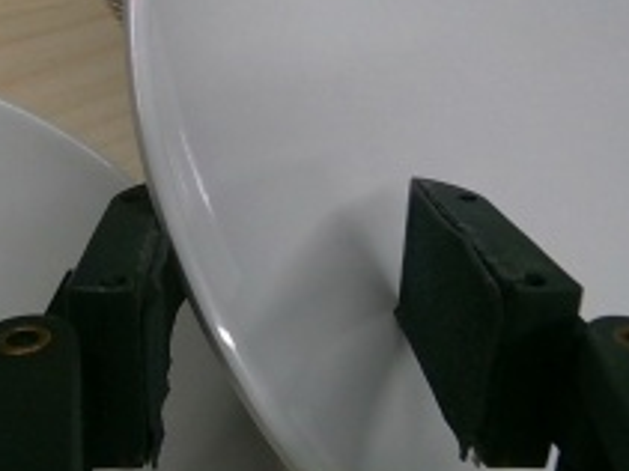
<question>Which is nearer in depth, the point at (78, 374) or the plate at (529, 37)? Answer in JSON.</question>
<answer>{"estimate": "point at (78, 374)"}</answer>
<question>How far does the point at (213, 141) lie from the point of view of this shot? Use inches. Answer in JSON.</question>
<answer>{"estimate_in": 3.4}</answer>
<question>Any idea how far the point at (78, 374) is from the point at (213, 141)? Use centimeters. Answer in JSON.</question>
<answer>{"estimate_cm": 3.8}</answer>
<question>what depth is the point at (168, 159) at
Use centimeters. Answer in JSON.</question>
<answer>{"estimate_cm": 8.1}</answer>
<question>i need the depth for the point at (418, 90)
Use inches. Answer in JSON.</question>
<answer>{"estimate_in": 4.5}</answer>
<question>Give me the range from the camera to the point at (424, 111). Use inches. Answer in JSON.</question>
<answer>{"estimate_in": 4.5}</answer>
